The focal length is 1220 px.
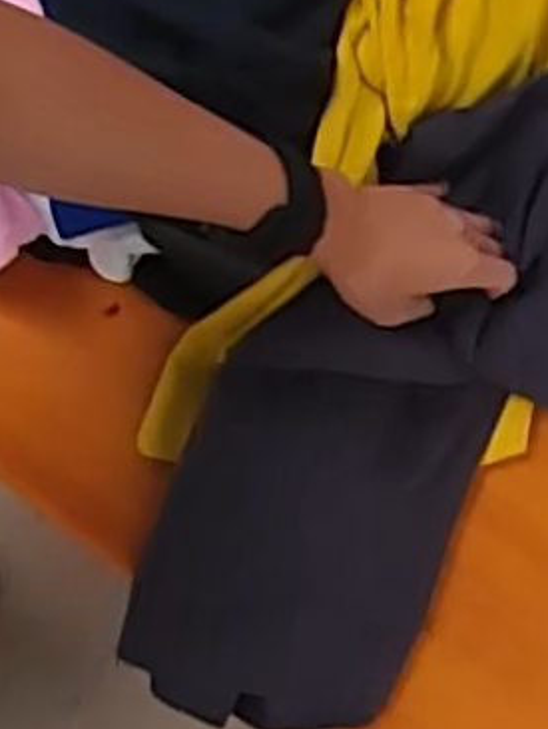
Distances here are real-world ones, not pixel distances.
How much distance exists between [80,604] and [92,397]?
723 mm

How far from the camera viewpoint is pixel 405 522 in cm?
69.5

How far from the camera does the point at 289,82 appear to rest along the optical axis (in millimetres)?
627

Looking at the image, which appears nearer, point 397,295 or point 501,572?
point 397,295

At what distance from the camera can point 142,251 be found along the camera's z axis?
68.5 cm

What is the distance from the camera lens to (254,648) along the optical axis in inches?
27.66

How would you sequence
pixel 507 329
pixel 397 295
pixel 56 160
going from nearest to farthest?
pixel 56 160 → pixel 397 295 → pixel 507 329

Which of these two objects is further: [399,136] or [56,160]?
[399,136]

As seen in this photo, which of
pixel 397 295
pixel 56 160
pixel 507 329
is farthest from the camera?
pixel 507 329

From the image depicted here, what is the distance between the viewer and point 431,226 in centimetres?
64.7

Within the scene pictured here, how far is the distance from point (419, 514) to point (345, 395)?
78 mm

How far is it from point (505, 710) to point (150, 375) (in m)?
0.278

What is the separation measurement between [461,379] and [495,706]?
18.6cm

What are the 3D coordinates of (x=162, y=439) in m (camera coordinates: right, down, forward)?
(-0.065, 0.042, 0.711)

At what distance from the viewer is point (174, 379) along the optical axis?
2.323 ft

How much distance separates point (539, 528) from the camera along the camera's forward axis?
754 millimetres

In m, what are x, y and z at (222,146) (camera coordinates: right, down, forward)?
(-0.024, -0.099, 0.547)

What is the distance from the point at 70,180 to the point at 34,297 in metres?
0.241

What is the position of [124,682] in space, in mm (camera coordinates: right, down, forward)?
(-167, 347, 1397)

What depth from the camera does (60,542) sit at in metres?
1.393

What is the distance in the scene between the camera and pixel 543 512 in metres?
0.756

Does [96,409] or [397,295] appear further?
[96,409]

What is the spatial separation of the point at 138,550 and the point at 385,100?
0.297 metres
